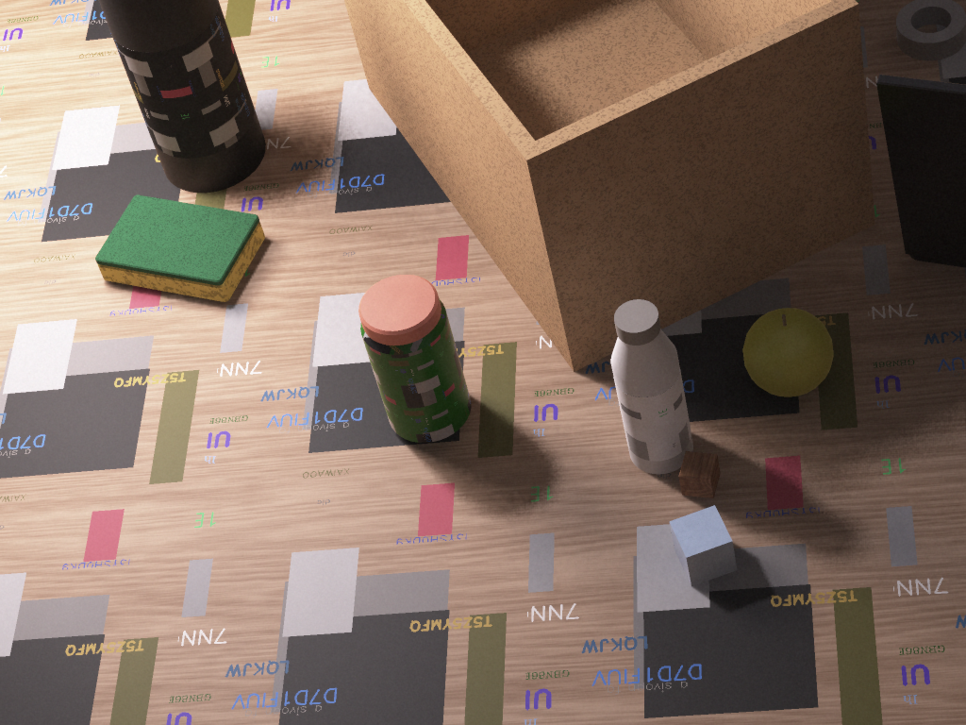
viewer distance to the jar at x=414, y=358: 1.68 metres.
the bottle at x=650, y=390 observed depth: 1.63 metres.
depth to the spot at pixel x=733, y=39: 1.89 metres.
sensor-to-block at x=703, y=546 distance: 1.61 metres.
camera depth of the sponge at x=180, y=247: 1.90 metres.
estimated 3D distance, the block at x=703, y=546 to the sponge at x=180, y=247: 0.53 metres.
distance between the bottle at x=650, y=390 and the jar at x=414, y=358: 0.17 metres.
